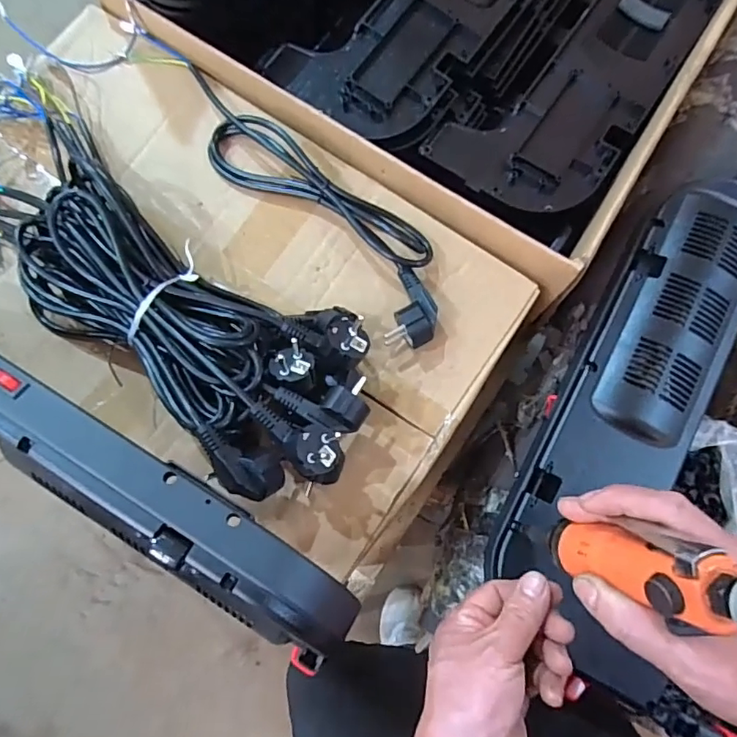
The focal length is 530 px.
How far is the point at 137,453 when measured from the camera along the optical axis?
351mm

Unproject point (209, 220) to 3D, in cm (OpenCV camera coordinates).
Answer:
(-15.2, -14.2, 51.1)

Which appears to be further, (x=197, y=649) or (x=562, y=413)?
(x=197, y=649)

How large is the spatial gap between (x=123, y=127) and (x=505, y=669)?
57.9 centimetres

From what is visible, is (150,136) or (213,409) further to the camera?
(150,136)

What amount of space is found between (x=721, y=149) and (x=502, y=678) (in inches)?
23.43

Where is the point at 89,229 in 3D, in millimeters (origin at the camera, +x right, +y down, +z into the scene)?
(-235, -117, 449)

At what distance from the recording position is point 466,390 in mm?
465

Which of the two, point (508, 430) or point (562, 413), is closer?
point (562, 413)

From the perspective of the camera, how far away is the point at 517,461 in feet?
1.726

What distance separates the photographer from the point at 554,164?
537 mm

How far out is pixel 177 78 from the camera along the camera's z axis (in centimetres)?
52.4

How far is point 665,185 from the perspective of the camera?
1.920 ft

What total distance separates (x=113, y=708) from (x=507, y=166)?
4.631ft

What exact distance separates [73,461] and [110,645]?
1.176 m

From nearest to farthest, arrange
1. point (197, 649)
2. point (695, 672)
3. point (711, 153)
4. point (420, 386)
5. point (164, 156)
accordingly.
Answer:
1. point (695, 672)
2. point (420, 386)
3. point (164, 156)
4. point (711, 153)
5. point (197, 649)

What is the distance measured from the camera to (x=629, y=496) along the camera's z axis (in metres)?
0.308

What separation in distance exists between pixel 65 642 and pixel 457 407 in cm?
128.3

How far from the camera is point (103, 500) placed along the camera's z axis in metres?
0.343

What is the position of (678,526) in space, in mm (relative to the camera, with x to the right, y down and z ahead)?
(168, 86, 289)

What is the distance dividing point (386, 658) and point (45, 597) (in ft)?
3.626

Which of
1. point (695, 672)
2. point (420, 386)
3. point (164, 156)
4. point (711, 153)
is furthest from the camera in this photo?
point (711, 153)

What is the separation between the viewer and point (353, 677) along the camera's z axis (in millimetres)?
577
